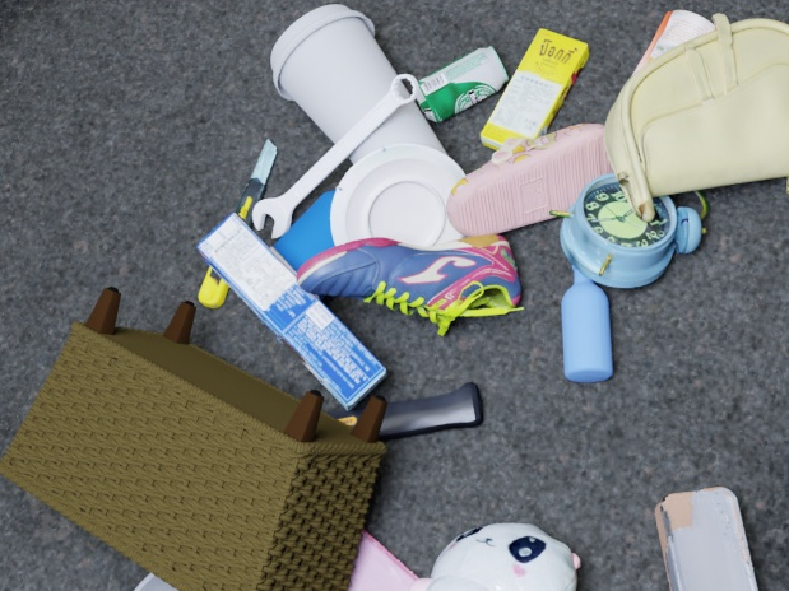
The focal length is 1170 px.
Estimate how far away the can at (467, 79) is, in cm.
131.4
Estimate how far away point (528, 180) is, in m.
1.194
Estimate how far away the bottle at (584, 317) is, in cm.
118.3
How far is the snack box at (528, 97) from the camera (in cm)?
130.2
